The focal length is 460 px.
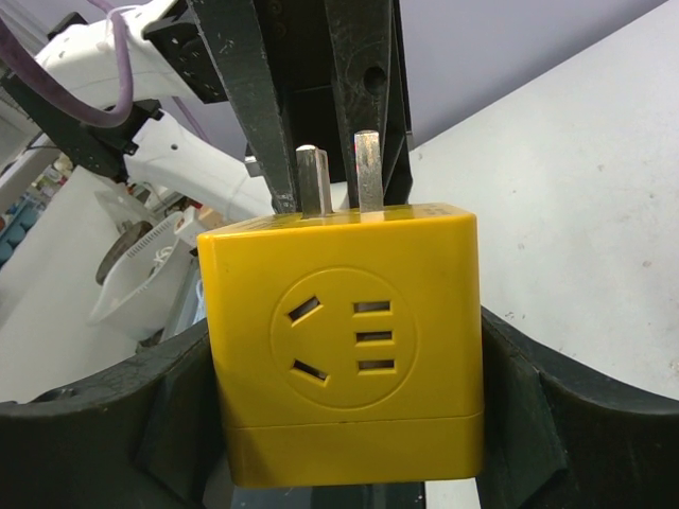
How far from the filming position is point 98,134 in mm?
451

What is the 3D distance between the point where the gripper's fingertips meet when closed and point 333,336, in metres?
0.055

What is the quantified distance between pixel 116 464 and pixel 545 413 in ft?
0.218

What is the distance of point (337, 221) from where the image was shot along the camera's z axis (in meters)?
0.100

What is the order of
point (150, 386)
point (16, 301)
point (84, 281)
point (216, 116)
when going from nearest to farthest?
point (150, 386) → point (216, 116) → point (16, 301) → point (84, 281)

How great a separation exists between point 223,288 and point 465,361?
5.2 cm

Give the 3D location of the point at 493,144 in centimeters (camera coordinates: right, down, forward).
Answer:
(21.3, -15.1, 62.1)

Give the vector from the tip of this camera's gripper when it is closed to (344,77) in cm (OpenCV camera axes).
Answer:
(-0.4, -7.8, 0.6)

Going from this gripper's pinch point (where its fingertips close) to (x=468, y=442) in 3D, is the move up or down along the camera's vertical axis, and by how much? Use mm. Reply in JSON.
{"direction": "down", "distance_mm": 22}

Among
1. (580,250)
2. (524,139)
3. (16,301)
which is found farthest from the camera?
(16,301)

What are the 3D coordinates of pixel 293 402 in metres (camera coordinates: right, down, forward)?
(-0.010, 0.031, 0.098)

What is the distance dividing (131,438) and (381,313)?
48 mm

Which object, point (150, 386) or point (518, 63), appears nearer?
point (150, 386)

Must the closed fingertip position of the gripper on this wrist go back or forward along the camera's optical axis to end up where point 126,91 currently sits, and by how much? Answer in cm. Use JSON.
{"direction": "forward", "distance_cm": 19.2}

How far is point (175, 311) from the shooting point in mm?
987

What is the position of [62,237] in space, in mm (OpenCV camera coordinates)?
(-1470, -93, 2518)

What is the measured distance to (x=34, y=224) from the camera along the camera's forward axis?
2558 millimetres

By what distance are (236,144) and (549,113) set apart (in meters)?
0.481

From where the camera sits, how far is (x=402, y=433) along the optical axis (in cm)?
9.7

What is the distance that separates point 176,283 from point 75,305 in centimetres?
143.8

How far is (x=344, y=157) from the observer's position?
16.3 cm

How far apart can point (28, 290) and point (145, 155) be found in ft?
7.092

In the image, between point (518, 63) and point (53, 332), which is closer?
point (518, 63)

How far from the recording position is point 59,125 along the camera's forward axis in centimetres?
43.9

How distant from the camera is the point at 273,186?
16.4cm

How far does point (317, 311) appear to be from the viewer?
0.308 feet

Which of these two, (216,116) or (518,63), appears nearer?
(518,63)
